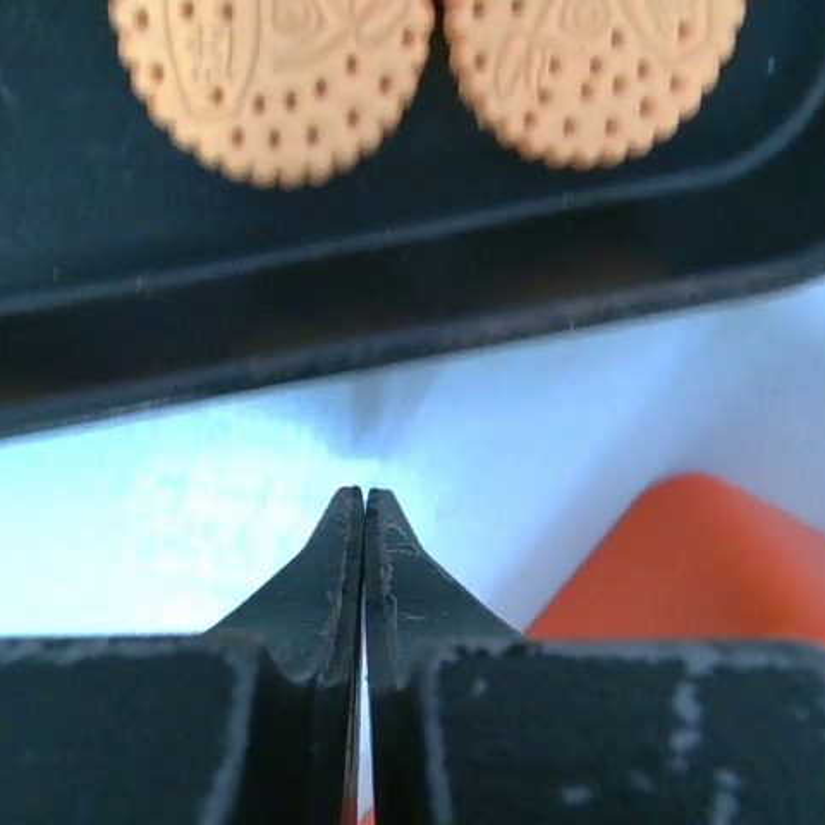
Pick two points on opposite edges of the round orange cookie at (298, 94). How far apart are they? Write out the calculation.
True size ≈ 4.2 cm
Opposite edges: (138, 94), (413, 94)
Size in pixels = 413 - 138 = 275 px
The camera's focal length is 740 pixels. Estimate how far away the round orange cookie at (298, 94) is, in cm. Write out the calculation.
Depth = focal length · true size / size in pixels = 740 · 4.2 / 275 = 11.3 cm
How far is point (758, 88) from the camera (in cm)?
12.9
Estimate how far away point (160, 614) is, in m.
0.17
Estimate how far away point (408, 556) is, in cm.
10.3
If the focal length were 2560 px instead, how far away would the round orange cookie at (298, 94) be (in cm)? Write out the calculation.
Depth = focal length · true size / size in pixels = 2560 · 4.2 / 275 = 39.1 cm
